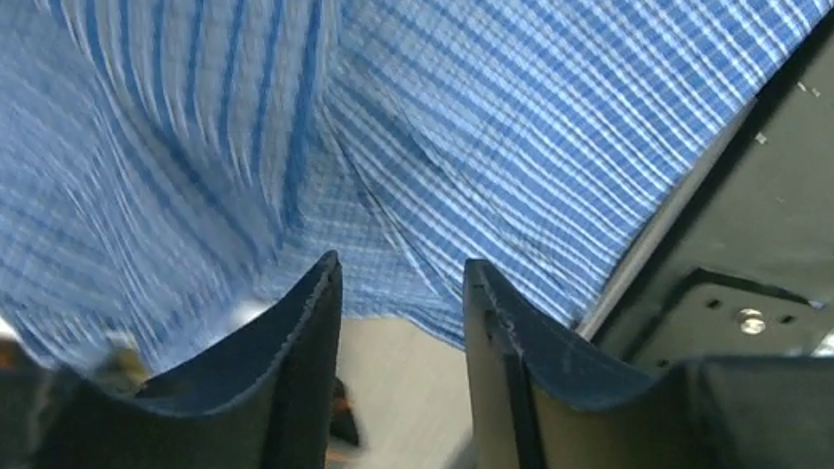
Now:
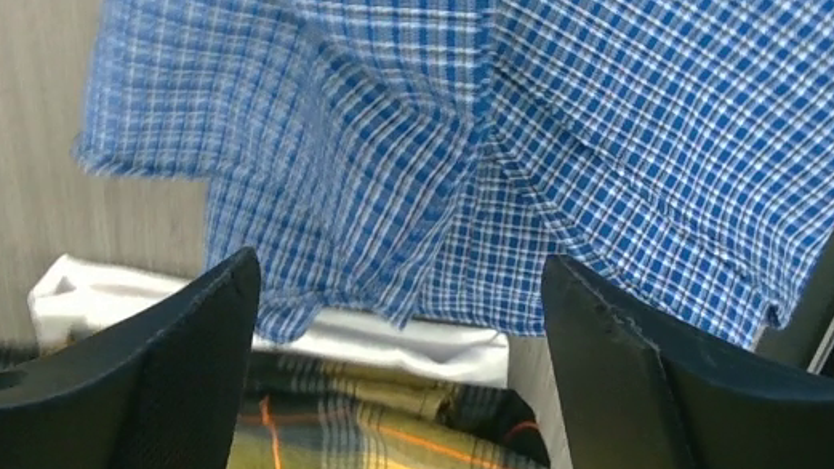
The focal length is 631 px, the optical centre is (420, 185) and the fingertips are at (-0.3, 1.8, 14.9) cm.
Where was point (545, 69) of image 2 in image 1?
[395, 81]
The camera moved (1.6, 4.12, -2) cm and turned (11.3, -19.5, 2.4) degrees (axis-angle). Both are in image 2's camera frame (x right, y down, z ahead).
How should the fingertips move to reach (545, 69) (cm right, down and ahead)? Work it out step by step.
Match in image 1: (395, 81)
Lens distortion: small
With the camera's turn undone = (395, 81) rotated by (-11.3, 19.5, -2.4) degrees = (613, 202)
Parallax in y = 202 - 69 = 133 px
Pixels from centre = 202 - 185 = 17 px
Depth = (focal length * move down - pixels from centre * move ahead) / parallax = (631 * 4.12 - 17 * (-2)) / 133 = (2599.72 - (-34)) / 133 = 2633.72 / 133 = 19.8 cm
Right of the camera = (x - centre x) * depth / focal length = (545 - 420) * 19.8 / 631 = 3.9 cm
Down from the camera = (y - centre y) * depth / focal length = (69 - 185) * 19.8 / 631 = -3.6 cm
Offset = (right, down, depth) - fingertips = (3.9, -3.6, 19.8) - (-0.3, 1.8, 14.9) = (4.2, -5.4, 4.9) cm
Would the fingertips close on that exact spot? no
